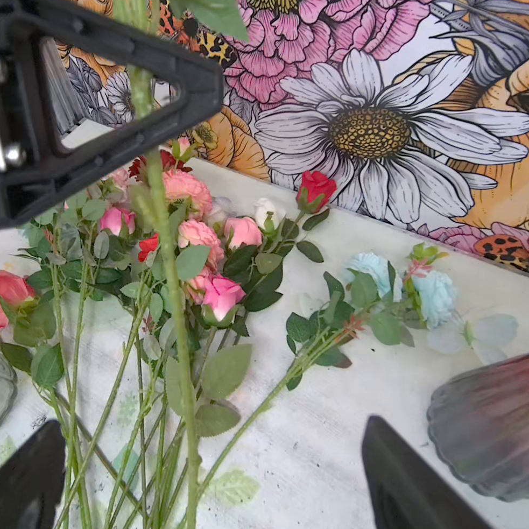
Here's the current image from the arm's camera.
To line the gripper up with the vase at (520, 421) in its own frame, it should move 233 millimetres right and 158 millimetres down.
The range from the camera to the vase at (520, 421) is 274 millimetres.
